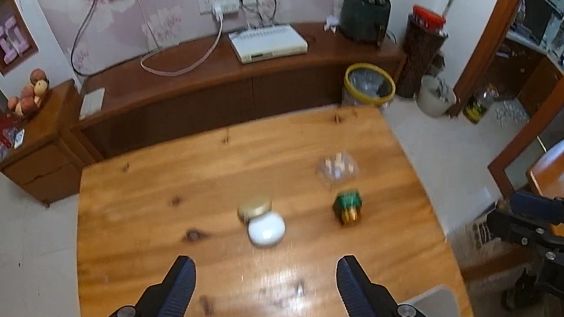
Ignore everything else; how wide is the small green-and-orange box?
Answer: About 4.4 cm.
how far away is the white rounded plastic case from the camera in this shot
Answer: About 36.4 cm.
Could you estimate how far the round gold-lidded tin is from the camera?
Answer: About 37.0 cm.
